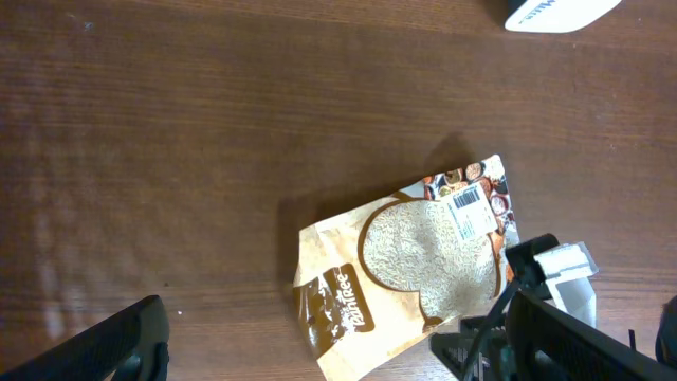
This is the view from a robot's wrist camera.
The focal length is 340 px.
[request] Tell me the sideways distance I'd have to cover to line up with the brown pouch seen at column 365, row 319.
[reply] right by 2.4 centimeters
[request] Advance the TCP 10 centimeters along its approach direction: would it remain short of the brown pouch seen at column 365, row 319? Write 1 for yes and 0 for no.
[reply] 1
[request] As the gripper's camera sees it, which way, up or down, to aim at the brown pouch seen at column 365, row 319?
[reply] down
